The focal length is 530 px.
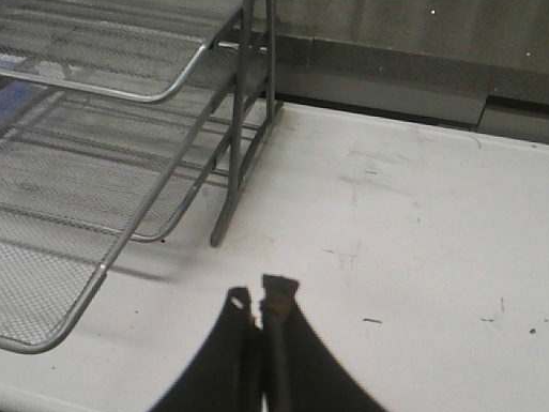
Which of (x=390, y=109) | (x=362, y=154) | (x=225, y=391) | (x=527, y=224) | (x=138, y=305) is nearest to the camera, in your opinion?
(x=225, y=391)

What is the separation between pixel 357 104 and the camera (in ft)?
2.273

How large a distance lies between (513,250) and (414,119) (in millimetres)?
238

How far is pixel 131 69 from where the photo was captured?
0.410 m

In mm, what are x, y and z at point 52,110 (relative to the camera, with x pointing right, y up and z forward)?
(-269, 116, 628)

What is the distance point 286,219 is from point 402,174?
0.526 feet

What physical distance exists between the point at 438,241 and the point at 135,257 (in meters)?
0.286

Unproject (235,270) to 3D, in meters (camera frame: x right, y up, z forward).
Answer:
(-0.034, -0.057, 0.467)

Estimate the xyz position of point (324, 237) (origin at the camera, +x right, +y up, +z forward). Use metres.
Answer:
(0.048, -0.030, 0.510)

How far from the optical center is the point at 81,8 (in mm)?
504

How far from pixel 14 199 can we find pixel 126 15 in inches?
8.30

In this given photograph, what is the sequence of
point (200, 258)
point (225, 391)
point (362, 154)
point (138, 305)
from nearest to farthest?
1. point (225, 391)
2. point (138, 305)
3. point (200, 258)
4. point (362, 154)

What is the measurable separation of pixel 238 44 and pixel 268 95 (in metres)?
0.155

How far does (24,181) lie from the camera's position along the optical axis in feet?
1.746

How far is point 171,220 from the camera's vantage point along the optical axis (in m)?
0.426

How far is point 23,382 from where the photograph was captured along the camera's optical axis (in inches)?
14.47

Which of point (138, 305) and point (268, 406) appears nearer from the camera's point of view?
point (268, 406)

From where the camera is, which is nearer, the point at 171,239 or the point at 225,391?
the point at 225,391

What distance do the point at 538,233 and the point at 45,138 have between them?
0.535m

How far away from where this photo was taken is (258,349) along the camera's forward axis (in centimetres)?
9.2

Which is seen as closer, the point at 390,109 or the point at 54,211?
the point at 54,211

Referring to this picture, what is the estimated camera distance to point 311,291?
0.455 meters

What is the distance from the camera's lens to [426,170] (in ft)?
2.000
